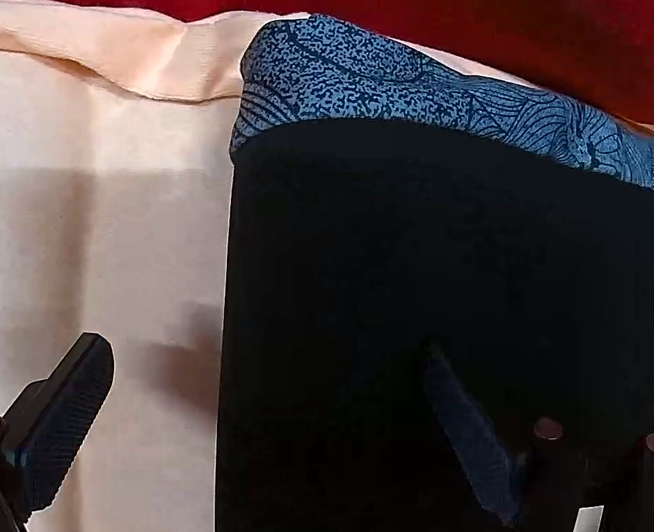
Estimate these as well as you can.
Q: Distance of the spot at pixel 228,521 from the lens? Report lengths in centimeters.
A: 11.0 centimeters
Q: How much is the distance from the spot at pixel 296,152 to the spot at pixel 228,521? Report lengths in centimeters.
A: 10.9 centimeters
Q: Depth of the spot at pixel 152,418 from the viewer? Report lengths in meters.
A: 0.177 meters
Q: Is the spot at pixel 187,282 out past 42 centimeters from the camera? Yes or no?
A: no
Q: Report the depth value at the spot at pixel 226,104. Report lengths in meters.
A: 0.186 meters
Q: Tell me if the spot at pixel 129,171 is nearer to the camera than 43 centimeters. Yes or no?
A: yes
